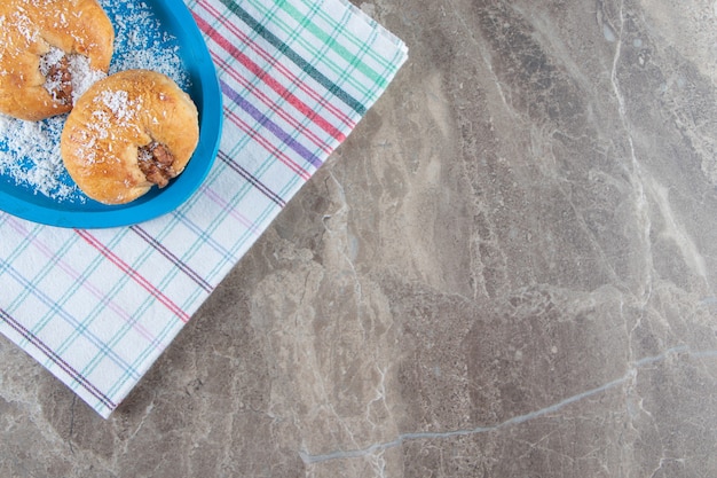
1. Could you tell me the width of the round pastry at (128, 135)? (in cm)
About 8.7 centimeters.
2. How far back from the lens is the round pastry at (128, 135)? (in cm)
About 55.7 centimeters.
